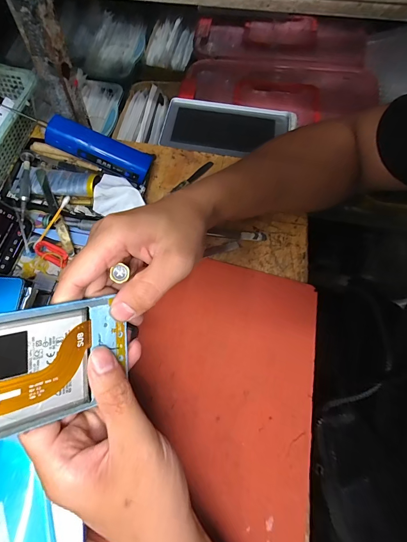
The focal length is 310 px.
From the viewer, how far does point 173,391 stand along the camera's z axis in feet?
1.05

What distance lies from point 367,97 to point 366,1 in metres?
0.28

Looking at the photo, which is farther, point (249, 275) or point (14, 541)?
point (249, 275)

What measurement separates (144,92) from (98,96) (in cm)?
9.3

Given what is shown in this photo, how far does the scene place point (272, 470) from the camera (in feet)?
1.02

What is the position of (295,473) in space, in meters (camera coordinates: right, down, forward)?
(0.071, 0.159, 0.313)

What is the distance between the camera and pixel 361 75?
1.577 ft

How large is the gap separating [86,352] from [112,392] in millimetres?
31

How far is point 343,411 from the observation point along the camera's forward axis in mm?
380

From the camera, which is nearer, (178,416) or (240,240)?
(178,416)

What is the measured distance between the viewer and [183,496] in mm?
222

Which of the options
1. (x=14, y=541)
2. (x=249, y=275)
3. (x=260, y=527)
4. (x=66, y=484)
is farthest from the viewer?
(x=249, y=275)

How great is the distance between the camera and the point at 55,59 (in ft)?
0.85

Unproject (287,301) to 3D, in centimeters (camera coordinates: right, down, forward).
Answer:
(8.3, 2.5, 35.4)

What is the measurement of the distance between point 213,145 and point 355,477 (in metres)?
0.39

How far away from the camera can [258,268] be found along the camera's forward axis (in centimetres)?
37.0

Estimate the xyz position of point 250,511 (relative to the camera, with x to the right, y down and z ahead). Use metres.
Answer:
(0.032, 0.182, 0.300)

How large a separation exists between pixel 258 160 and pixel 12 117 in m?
0.29

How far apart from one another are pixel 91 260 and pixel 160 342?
0.15m

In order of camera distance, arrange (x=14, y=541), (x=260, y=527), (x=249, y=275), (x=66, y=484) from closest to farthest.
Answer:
(x=66, y=484), (x=14, y=541), (x=260, y=527), (x=249, y=275)

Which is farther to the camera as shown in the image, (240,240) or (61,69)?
(240,240)

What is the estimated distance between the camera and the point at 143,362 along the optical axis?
0.32 meters

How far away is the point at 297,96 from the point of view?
18.91 inches
